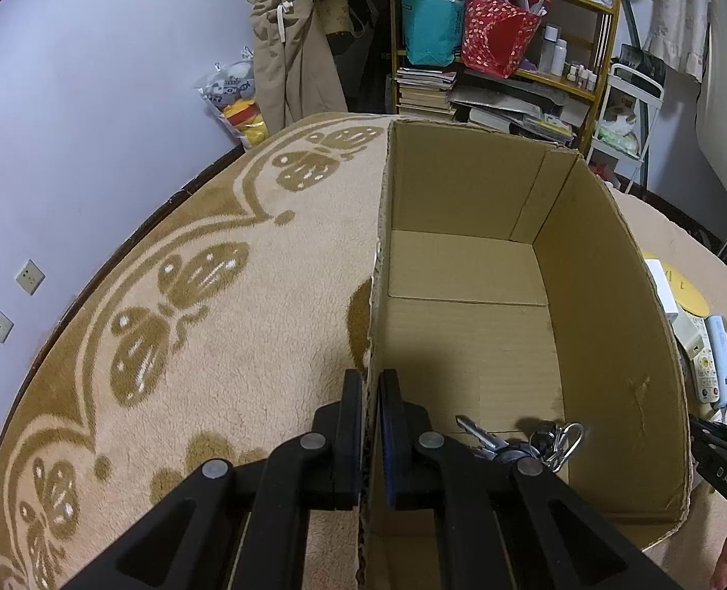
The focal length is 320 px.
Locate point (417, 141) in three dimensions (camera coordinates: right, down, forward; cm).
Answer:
(3.6, -10.3, 19.3)

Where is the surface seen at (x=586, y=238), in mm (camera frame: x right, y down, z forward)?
(152, -39, 174)

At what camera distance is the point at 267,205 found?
0.34m

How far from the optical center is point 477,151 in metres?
0.19

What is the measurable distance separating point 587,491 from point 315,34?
116.2 cm

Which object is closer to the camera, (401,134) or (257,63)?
(401,134)

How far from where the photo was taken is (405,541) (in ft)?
0.47

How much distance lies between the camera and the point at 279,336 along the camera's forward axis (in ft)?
0.77

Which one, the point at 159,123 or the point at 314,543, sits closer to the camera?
the point at 314,543

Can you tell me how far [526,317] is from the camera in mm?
223

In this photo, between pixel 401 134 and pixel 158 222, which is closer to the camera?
pixel 401 134

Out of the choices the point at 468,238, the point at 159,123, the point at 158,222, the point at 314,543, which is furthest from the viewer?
the point at 158,222

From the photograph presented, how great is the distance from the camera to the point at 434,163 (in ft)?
0.68

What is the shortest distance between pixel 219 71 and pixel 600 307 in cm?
123.2

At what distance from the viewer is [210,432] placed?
19.1 cm

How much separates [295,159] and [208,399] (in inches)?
12.83

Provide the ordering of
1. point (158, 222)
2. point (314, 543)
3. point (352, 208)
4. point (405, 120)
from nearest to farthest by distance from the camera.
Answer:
point (314, 543), point (405, 120), point (352, 208), point (158, 222)

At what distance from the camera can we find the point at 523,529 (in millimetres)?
48

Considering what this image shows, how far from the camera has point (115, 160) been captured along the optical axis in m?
0.71

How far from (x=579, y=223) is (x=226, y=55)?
125.1cm

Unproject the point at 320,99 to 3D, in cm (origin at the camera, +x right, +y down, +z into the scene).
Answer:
(-15.0, -67.2, 93.6)

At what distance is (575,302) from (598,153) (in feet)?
3.36

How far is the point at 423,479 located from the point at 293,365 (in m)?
0.17
